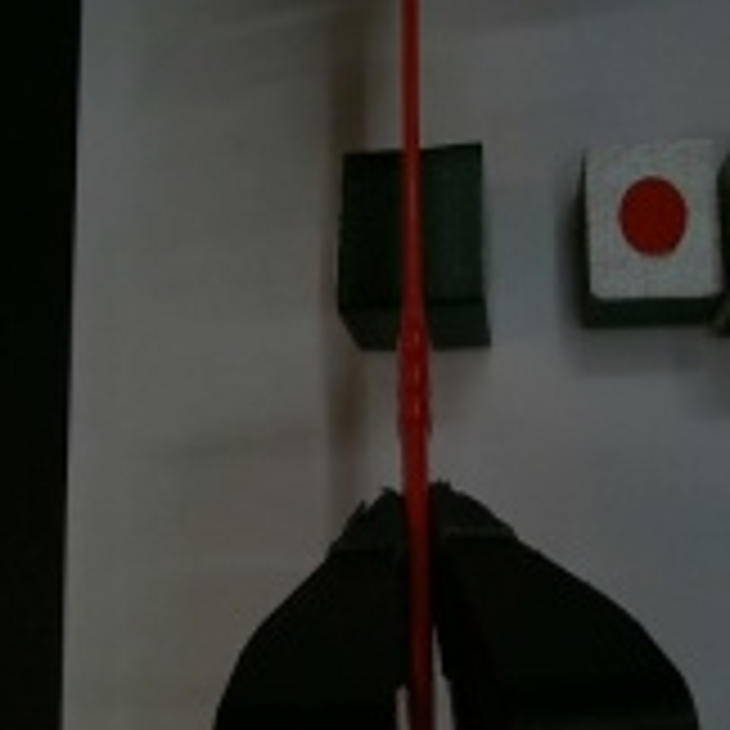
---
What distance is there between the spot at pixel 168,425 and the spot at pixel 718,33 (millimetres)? about 216 millimeters
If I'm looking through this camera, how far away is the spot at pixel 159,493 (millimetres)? about 251 millimeters
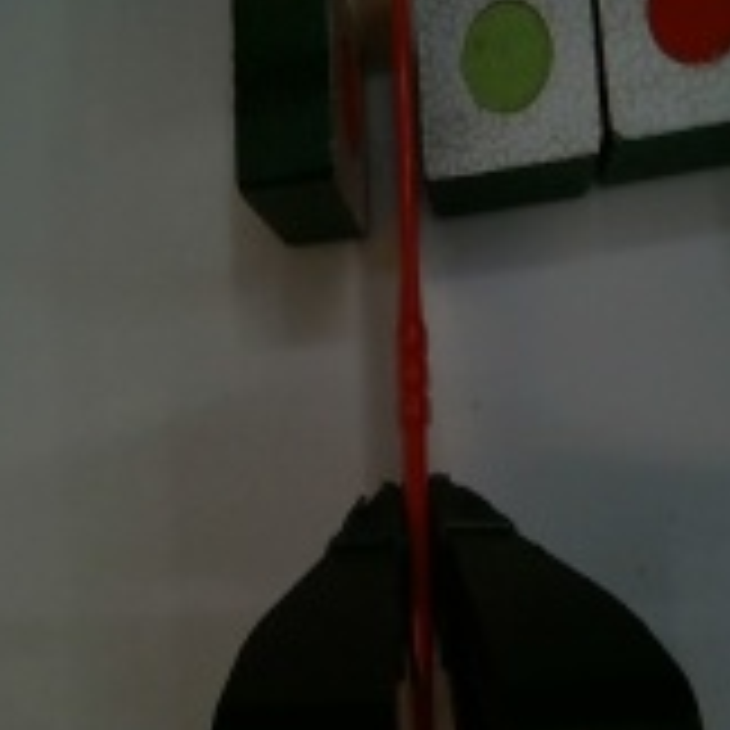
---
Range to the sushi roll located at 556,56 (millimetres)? about 141 millimeters
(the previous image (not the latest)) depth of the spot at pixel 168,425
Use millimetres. about 255 millimeters
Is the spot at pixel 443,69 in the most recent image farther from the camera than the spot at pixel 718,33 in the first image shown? nope
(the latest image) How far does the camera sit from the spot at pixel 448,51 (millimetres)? about 145 millimeters
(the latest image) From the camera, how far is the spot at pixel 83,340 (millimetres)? about 185 millimeters
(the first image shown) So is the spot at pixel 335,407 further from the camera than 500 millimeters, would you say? nope
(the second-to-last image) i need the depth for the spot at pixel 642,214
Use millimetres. about 210 millimeters
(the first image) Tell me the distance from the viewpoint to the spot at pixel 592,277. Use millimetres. about 210 millimeters
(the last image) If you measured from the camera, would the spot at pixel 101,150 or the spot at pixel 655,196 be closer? the spot at pixel 655,196
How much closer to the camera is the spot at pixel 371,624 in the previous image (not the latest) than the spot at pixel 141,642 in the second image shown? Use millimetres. 86 millimeters
